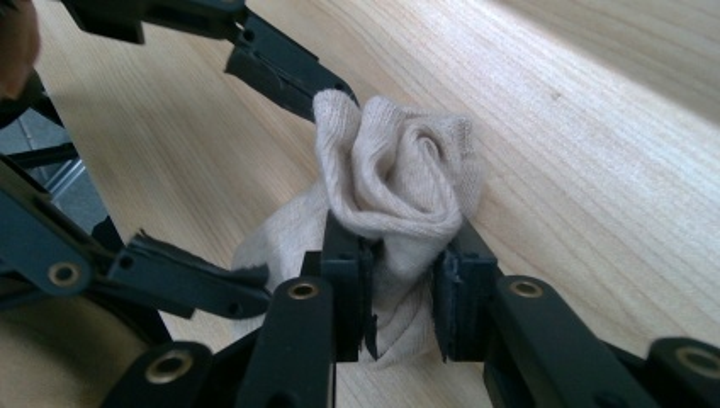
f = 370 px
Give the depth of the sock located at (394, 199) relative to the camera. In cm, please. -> ~8 cm
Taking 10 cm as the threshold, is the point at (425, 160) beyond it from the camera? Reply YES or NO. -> NO
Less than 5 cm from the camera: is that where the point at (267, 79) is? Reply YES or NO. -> NO
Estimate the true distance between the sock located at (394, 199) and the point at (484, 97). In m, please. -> ~0.07 m
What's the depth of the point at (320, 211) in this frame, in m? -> ~0.09 m
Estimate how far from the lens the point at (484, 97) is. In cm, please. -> ~12 cm
